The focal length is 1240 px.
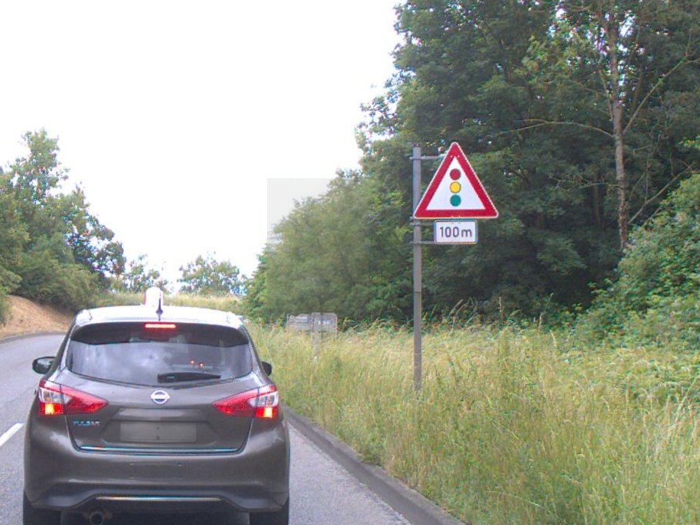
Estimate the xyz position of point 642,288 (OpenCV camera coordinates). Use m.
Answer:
(5.50, 0.48, 24.23)

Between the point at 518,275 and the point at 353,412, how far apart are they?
1938 centimetres

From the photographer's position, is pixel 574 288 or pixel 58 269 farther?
pixel 58 269

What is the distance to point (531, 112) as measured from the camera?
37.8 meters

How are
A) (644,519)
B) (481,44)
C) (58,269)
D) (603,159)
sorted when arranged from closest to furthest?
(644,519)
(603,159)
(481,44)
(58,269)

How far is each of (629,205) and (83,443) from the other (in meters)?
25.9

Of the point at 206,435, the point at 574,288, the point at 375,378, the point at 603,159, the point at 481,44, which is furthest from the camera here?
the point at 481,44

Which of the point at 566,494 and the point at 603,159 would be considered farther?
the point at 603,159

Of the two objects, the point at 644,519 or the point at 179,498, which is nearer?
the point at 644,519

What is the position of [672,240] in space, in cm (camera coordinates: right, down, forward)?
(626, -39, 2506)

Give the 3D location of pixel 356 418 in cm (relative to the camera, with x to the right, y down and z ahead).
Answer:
(6, 143, 1191)

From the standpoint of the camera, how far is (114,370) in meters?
7.70

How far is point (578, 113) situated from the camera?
32.5m

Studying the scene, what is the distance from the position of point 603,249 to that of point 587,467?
25561 mm

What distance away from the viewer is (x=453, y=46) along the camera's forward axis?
1317 inches

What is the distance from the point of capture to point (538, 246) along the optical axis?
33486 mm

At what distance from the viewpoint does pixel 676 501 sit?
6220mm

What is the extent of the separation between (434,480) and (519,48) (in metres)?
24.2

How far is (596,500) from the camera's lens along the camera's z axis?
689 cm

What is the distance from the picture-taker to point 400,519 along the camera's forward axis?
30.5 ft

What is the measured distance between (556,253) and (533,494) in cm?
2476

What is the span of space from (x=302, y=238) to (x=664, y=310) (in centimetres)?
682

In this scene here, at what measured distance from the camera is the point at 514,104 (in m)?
36.5
